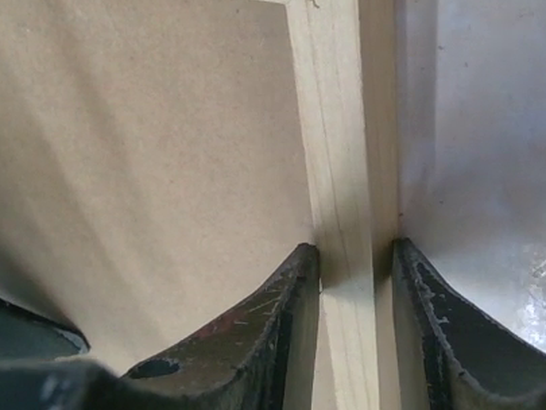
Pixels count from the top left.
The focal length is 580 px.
The depth of the point at (401, 314) exceeds that of the point at (252, 312) by 3 centimeters.
A string stretched from the point at (543, 120) to the point at (401, 314) would measure 5 centimeters.
Of the pair the point at (304, 91) and the point at (357, 323), the one farther out is the point at (357, 323).
The 3D distance between the point at (252, 312) and the point at (442, 46) comes to 6 centimeters.
Taking depth into account, the point at (357, 323) and the point at (467, 88) are 7 centimeters apart.
